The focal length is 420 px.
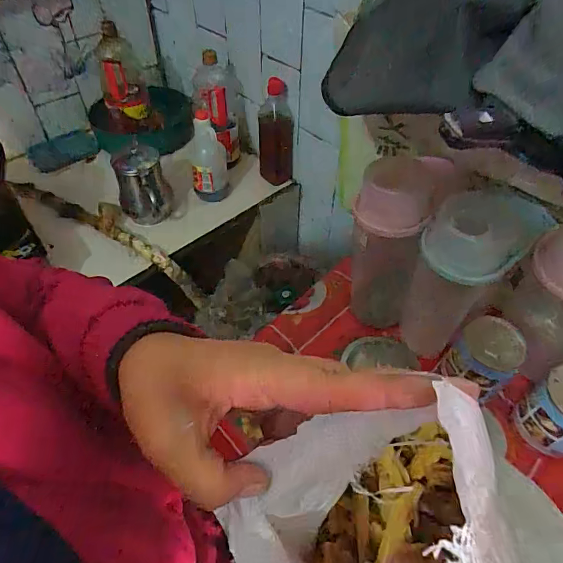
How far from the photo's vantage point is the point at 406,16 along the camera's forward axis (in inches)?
17.26

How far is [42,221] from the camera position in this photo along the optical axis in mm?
972

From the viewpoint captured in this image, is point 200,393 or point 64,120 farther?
point 64,120

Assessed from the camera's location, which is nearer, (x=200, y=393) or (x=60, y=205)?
(x=200, y=393)

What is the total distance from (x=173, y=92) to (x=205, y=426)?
108.1cm

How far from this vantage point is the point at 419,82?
20.79 inches

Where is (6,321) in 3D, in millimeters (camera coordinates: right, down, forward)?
(-165, 23, 251)

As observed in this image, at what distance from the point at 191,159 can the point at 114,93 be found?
0.819 feet

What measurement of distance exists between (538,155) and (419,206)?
143 mm

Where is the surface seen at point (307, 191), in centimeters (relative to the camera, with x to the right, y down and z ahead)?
(7.0, -24.7, 111.9)

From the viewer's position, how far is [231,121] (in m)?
1.05

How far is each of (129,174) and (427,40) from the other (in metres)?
0.63

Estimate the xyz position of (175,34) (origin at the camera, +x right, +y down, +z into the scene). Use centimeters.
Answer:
(-28.8, -67.2, 107.1)

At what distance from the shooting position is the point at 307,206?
115.0cm

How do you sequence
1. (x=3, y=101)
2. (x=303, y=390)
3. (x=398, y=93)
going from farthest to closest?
1. (x=3, y=101)
2. (x=398, y=93)
3. (x=303, y=390)

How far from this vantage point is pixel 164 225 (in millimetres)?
1128

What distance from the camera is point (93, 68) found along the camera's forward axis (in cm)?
98.3

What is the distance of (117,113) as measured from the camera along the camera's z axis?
1.07 meters

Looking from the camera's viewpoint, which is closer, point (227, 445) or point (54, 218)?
point (227, 445)

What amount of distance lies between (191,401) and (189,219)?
97.8 centimetres

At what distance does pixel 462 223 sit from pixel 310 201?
72.4cm

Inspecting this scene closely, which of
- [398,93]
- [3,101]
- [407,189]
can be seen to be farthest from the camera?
[3,101]

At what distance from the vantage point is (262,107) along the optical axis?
997 millimetres
